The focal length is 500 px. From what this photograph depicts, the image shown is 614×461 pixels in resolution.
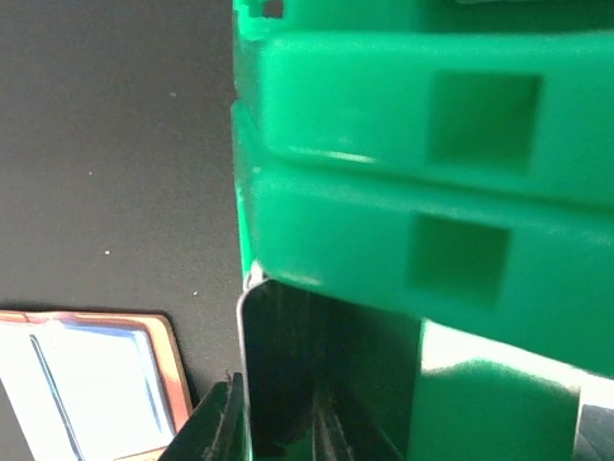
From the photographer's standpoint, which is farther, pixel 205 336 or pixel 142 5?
pixel 205 336

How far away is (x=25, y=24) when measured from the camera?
17.6 cm

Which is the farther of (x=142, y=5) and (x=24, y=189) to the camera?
(x=24, y=189)

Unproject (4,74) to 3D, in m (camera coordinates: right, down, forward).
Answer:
(-0.124, -0.065, 0.193)

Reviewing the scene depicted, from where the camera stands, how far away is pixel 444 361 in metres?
0.129

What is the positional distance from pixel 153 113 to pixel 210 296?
6.4cm

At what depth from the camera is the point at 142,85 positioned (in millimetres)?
156

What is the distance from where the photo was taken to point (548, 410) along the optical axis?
11.8 centimetres

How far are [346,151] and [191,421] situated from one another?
0.169 ft

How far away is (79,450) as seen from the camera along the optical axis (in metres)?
0.238

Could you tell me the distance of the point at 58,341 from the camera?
217 mm

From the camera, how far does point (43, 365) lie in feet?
0.758

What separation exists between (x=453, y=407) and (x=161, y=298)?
0.109 m

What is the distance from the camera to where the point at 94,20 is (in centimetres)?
15.8

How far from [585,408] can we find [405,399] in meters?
0.044

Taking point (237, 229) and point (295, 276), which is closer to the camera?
point (295, 276)

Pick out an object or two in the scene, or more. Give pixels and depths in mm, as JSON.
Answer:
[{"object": "dark card", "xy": [295, 357], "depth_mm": 90}]

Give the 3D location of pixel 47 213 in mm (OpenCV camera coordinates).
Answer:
(-113, -8, 207)
